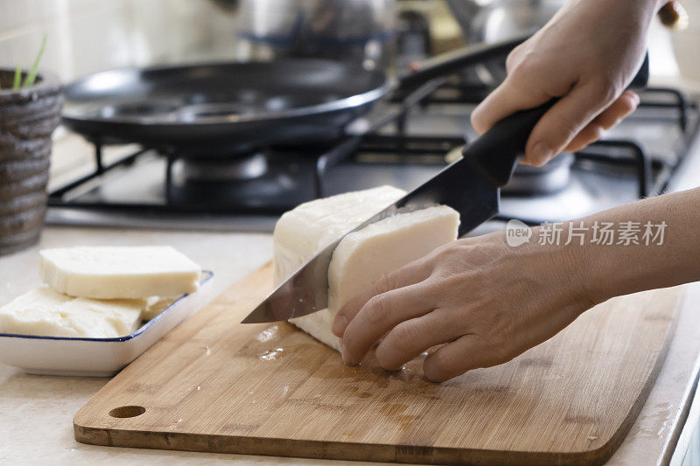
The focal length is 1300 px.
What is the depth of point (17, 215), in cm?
90.2
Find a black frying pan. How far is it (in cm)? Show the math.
Location: (241, 100)
Opposite edges: (63, 118), (525, 38)
Span in pixels = √((525 − 63)² + (118 − 38)²) = 469 px
Physical span ≈ 39.7 cm
Distance from the camera = focal length × physical span / span in pixels = 1300 × 39.7 / 469 = 110.0 cm
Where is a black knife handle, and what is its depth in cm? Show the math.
Location: (514, 138)
Opposite edges: (471, 164), (647, 61)
Span in pixels = √((647 − 471)² + (164 − 61)²) = 204 px
Physical span ≈ 12.4 cm
Distance from the camera = focal length × physical span / span in pixels = 1300 × 12.4 / 204 = 79.0 cm
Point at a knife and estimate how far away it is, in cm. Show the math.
Location: (444, 187)
Opposite edges: (245, 320), (647, 61)
Span in pixels = √((647 − 245)² + (320 − 61)²) = 478 px
Physical span ≈ 29.1 cm
Distance from the camera = focal length × physical span / span in pixels = 1300 × 29.1 / 478 = 79.1 cm
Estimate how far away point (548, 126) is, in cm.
79.7
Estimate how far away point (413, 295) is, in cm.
70.9
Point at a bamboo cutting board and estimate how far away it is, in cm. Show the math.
Location: (380, 405)
Opposite edges: (78, 413), (651, 383)
Span in pixels = √((651 − 78)² + (413 − 383)²) = 574 px
Physical span ≈ 30.9 cm
Distance from the camera = focal length × physical span / span in pixels = 1300 × 30.9 / 574 = 70.0 cm
